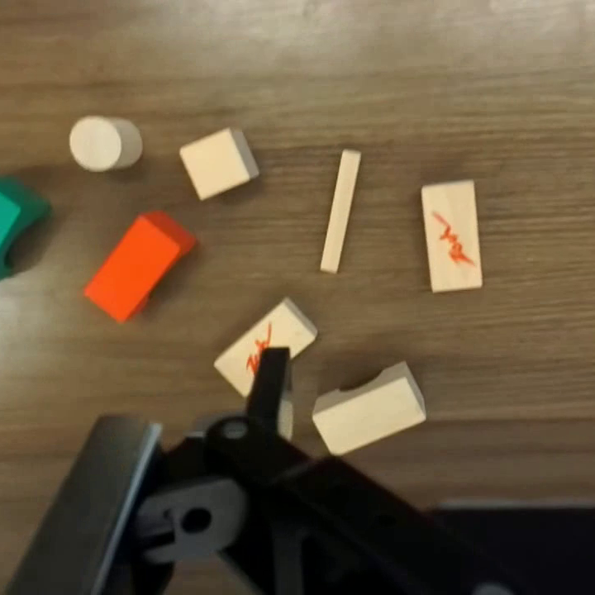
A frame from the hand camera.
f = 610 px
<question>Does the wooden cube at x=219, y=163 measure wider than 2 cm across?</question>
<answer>yes</answer>
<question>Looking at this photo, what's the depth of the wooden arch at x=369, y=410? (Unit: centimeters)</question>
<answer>The wooden arch at x=369, y=410 sits about 34.7 cm away.</answer>
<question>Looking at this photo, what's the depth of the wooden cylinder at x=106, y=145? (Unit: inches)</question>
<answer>Maybe 12.3 in.</answer>
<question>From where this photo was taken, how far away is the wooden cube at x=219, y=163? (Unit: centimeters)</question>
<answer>I'd say 31.6 cm.</answer>
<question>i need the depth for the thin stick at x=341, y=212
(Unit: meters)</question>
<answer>I'd estimate 0.340 m.</answer>
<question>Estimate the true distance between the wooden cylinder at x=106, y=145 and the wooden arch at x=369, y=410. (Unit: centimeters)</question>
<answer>roughly 20.1 cm</answer>
